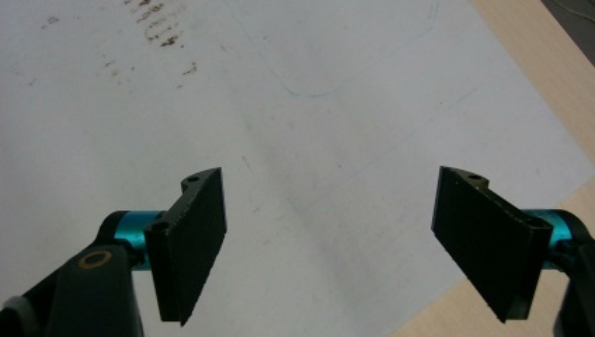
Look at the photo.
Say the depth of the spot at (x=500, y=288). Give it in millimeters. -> 74 mm
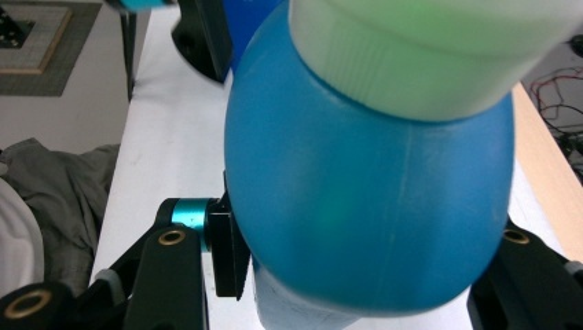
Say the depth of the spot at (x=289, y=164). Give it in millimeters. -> 55 mm
